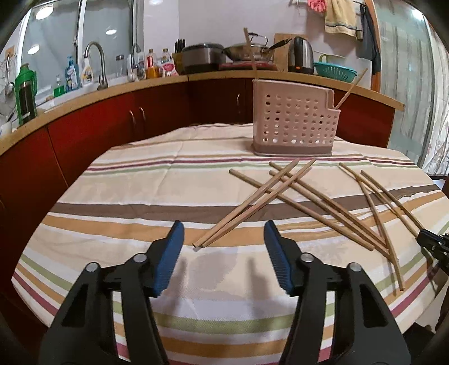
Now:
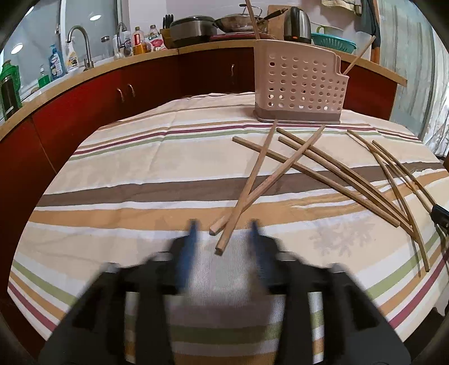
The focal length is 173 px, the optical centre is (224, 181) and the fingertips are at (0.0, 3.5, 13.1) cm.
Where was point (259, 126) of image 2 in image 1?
[254, 160]
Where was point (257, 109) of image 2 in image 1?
[254, 143]
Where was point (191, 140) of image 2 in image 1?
[194, 170]
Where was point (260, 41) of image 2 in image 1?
[258, 82]
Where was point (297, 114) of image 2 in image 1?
[290, 148]
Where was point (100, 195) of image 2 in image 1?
[113, 210]
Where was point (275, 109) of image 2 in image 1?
[270, 144]
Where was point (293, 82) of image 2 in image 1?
[286, 119]
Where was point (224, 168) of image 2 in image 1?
[220, 197]
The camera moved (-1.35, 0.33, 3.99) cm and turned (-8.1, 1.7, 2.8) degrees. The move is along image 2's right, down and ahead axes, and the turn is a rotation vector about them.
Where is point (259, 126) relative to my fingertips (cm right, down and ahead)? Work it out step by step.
Same point in image 1: (254, 160)
Lens distortion: too large to triangulate
Estimated depth ~ 27.3 cm
Right of the camera ~ 5.7 cm
Down from the camera ~ -9.0 cm
Offset = (right, down, depth) - fingertips = (5.7, -9.0, 27.3) - (0.0, 3.5, 13.1) = (5.7, -12.5, 14.2) cm
Between the fingers? no
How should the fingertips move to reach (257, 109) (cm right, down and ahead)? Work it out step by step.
Same point in image 1: (254, 143)
Lens distortion: too large to triangulate
Estimated depth ~ 30.1 cm
Right of the camera ~ 6.1 cm
Down from the camera ~ -13.4 cm
Offset = (right, down, depth) - fingertips = (6.1, -13.4, 30.1) - (0.0, 3.5, 13.1) = (6.1, -16.9, 17.0) cm
Between the fingers? no
